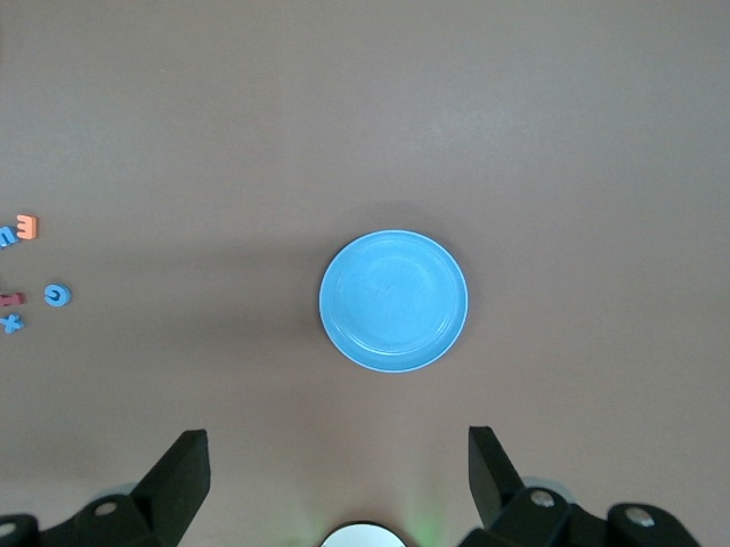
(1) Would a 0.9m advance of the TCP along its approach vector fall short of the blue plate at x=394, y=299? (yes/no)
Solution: no
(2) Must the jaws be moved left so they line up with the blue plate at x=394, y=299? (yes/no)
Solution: no
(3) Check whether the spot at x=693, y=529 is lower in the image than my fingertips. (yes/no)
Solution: yes
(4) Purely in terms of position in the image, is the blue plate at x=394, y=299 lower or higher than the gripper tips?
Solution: higher
